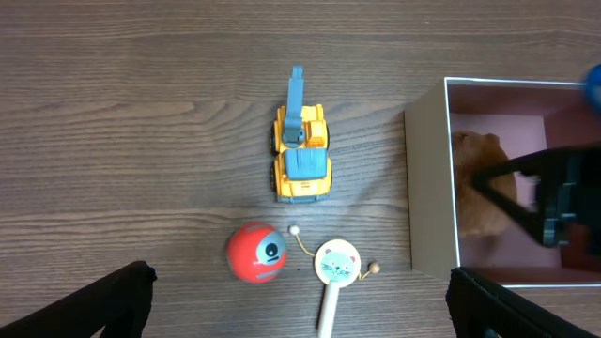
Compute the position of the yellow toy truck relative to the camera in centimetres. Axis convention: x right, y down, z forward.
(-0.1, -1.4, 28.4)
quick one: x, y, z of the red ball from the camera in centimetres? axes x right, y down, z forward.
(-4.2, 7.6, 27.7)
Write the position of the cat-face rattle relative to the camera as x, y, z, in centimetres, using the axes x right, y down, z forward.
(3.6, 10.6, 32.8)
